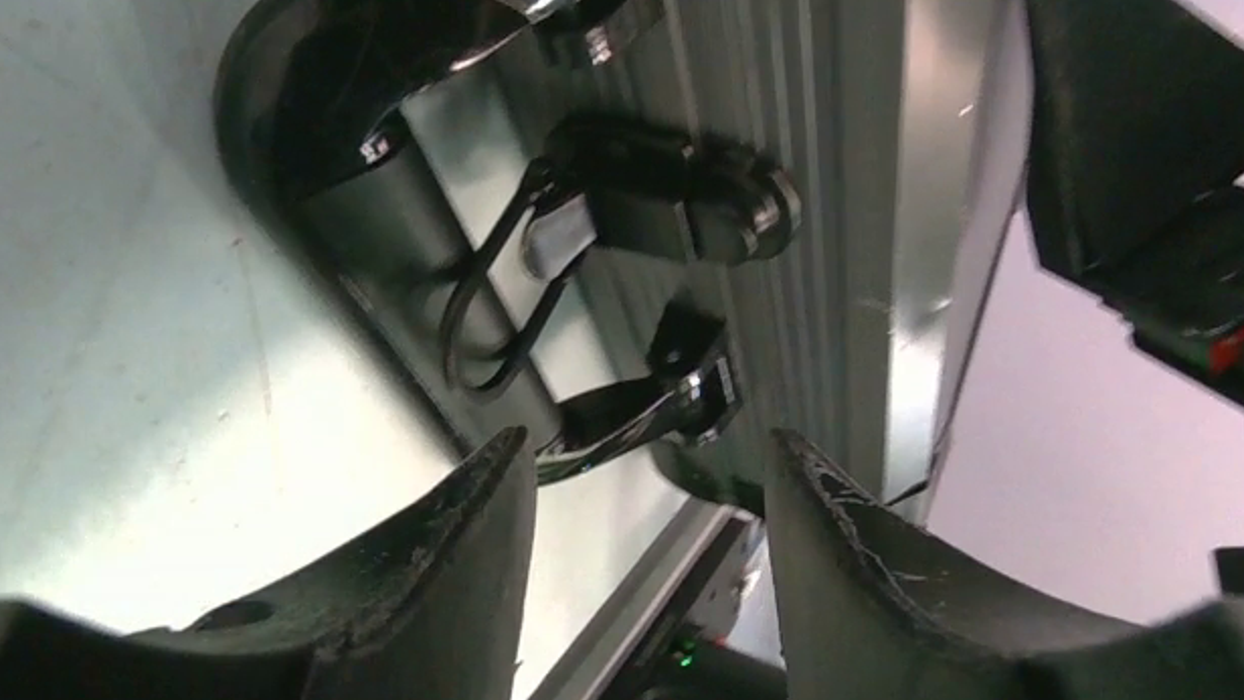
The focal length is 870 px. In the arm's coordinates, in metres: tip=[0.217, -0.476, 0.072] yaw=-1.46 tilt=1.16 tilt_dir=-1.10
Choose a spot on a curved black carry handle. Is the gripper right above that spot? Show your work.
Curved black carry handle: at (338, 158)
Where the gripper would land: (438, 389)
Error right in the image ≈ -0.016 m
Error up in the image ≈ 0.051 m
Image right, in the arm's axes = (cos(yaw), sin(yaw)) = (cos(-1.46), sin(-1.46)) = (0.111, -0.994)
Image up, in the arm's axes = (-sin(yaw), cos(yaw)) = (0.994, 0.111)
Move = error right · image right + error up · image up = -0.016 · (0.111, -0.994) + 0.051 · (0.994, 0.111) = (0.049, 0.022) m
New position = tip + move = (0.217, -0.476) + (0.049, 0.022) = (0.266, -0.454) m
Distance to move = √(0.049² + 0.022²) = 0.054 m
Lined up (within 0.02 m)? 0.054 ≥ 0.02, so no
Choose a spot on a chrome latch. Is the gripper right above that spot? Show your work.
Chrome latch: at (656, 403)
Where the gripper would land: (438, 389)
Error right in the image ≈ 0.050 m
Error up in the image ≈ -0.030 m
Image right, in the arm's axes = (cos(yaw), sin(yaw)) = (cos(-1.46), sin(-1.46)) = (0.111, -0.994)
Image up, in the arm's axes = (-sin(yaw), cos(yaw)) = (0.994, 0.111)
Move = error right · image right + error up · image up = 0.050 · (0.111, -0.994) + (-0.030) · (0.994, 0.111) = (-0.024, -0.053) m
New position = tip + move = (0.217, -0.476) + (-0.024, -0.053) = (0.193, -0.529) m
Distance to move = √((-0.024)² + (-0.053)²) = 0.058 m
Lined up (within 0.02 m)? 0.058 ≥ 0.02, so no
